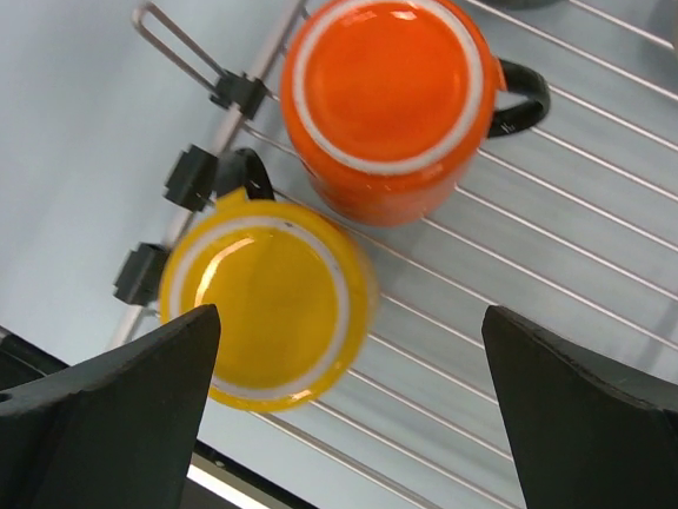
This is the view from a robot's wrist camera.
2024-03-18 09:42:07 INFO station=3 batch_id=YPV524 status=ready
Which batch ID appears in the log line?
The batch ID is YPV524.
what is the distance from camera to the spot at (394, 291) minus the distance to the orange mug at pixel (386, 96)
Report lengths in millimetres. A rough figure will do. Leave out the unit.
120
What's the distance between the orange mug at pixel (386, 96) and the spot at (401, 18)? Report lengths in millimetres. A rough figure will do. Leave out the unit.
29
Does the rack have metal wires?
Yes, it does.
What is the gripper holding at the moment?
The gripper is not holding anything; its fingers are open and apart.
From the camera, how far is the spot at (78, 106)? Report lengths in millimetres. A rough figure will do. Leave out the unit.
320
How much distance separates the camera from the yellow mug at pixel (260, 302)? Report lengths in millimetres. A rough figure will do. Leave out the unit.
175
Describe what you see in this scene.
An orange mug and a yellow mug sit upside down on a metal wire rack, seen from above. Both have dark handles, and black clips are fixed along one edge of the rack. Two dark gripper fingers reach in from the bottom of the view.
